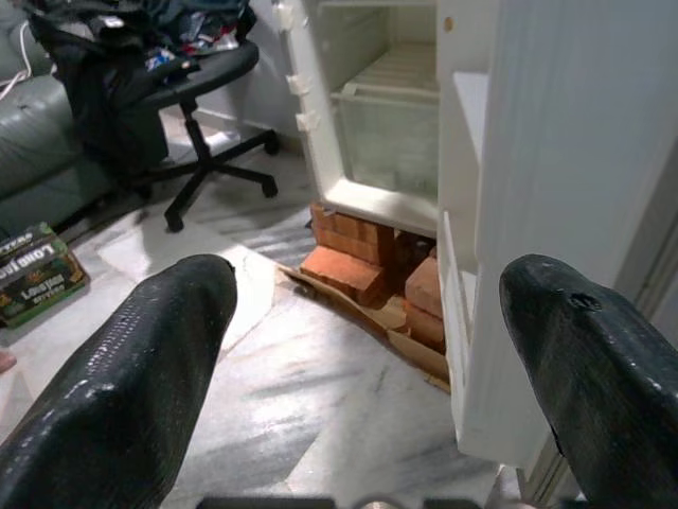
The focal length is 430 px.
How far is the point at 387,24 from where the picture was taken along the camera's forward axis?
0.972 metres

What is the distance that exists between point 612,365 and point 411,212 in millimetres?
862

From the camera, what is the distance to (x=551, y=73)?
0.712ft

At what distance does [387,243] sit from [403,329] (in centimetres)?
20.7

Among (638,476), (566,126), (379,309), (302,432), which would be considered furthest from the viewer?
(379,309)

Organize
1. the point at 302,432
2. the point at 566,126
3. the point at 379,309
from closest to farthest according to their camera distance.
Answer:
the point at 566,126, the point at 302,432, the point at 379,309

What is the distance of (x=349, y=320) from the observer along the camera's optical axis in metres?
1.024

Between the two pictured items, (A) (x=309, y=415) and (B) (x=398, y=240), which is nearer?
(A) (x=309, y=415)

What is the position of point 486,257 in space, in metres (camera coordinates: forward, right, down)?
(0.292, 0.097, 0.002)

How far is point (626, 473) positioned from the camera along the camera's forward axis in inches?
2.46

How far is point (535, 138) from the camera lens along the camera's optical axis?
23.9 centimetres

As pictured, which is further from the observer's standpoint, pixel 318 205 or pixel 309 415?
pixel 318 205

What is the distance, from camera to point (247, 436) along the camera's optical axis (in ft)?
2.805

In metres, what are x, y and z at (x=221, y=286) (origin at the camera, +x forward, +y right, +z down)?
(0.092, -0.026, 0.007)

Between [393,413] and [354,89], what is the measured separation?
0.650m

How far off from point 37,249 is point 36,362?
1.021 feet

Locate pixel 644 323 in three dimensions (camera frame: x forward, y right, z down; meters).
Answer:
(0.065, 0.046, 0.011)

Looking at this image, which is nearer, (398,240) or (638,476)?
(638,476)

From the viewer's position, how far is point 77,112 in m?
1.103

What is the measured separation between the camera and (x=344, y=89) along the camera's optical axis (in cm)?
88.3

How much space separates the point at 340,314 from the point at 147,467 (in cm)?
98.7

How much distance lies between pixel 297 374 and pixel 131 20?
96.8 cm

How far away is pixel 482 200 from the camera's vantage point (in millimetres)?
286
